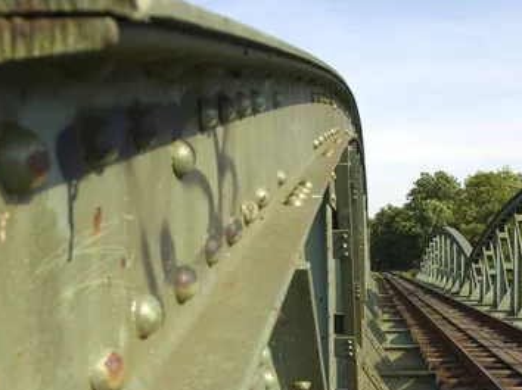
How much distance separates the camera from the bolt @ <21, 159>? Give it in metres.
Approx. 0.53 metres.
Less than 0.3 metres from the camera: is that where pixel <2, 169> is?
No.
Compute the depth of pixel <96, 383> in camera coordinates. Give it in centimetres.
Approx. 56 centimetres.
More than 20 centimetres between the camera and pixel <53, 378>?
Yes.
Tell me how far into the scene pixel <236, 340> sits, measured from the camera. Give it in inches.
Approx. 23 inches.
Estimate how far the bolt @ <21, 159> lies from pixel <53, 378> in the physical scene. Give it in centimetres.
Approx. 12 centimetres.
